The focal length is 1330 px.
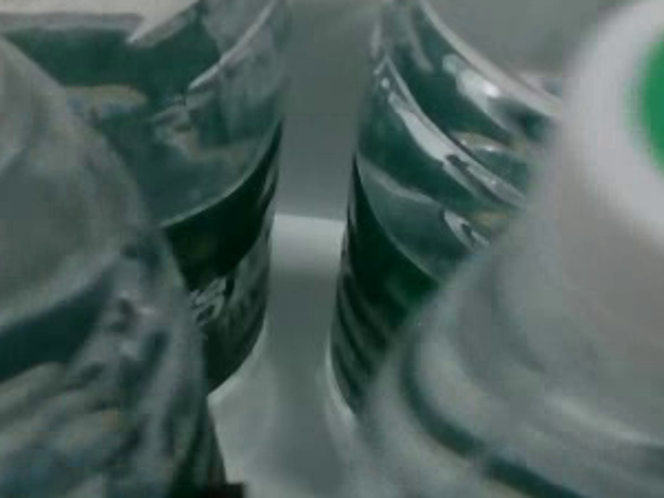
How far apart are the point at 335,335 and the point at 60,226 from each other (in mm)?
132

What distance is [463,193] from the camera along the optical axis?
18.8 cm

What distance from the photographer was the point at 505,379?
137 millimetres

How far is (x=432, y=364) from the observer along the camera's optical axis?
15.1cm

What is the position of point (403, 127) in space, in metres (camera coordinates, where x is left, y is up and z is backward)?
(-0.010, 0.017, -0.190)

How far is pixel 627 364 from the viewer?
12.3 centimetres

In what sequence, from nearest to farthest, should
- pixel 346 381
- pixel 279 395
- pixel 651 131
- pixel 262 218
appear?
1. pixel 651 131
2. pixel 262 218
3. pixel 346 381
4. pixel 279 395

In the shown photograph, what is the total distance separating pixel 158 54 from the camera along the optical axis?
0.19 m

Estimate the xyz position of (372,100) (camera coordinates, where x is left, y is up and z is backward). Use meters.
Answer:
(-0.006, 0.022, -0.200)

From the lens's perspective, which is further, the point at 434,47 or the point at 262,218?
the point at 262,218

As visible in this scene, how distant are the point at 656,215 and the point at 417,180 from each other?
8.4cm

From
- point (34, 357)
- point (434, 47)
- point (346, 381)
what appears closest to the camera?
point (34, 357)

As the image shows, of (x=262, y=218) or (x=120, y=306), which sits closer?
(x=120, y=306)

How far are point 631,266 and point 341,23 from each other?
0.571ft

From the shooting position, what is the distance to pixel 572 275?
12.3 cm

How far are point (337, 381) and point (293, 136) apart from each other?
0.222 ft

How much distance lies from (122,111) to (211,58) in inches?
0.60

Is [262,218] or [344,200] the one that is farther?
[344,200]

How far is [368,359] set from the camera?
239 millimetres

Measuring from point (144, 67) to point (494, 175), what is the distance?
51 mm

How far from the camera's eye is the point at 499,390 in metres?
0.14

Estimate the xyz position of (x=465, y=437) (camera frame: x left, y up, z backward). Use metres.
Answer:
(-0.014, -0.020, -0.144)

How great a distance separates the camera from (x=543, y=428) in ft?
0.44
